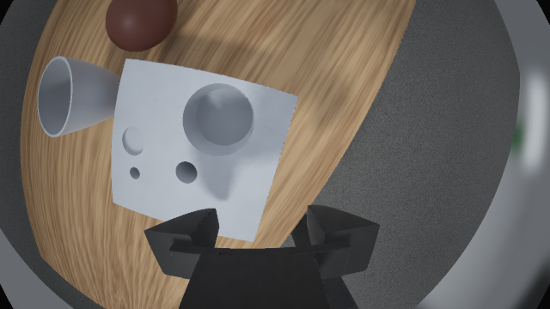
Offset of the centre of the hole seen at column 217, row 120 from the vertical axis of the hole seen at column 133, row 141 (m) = 0.076
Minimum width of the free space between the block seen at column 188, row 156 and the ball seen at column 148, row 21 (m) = 0.012
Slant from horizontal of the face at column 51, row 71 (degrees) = 89
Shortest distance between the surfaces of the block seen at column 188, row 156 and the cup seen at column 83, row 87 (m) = 0.017
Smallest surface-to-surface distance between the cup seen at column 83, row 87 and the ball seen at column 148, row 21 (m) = 0.024
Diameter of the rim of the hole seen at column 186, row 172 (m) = 0.019
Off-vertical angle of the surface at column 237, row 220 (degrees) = 90
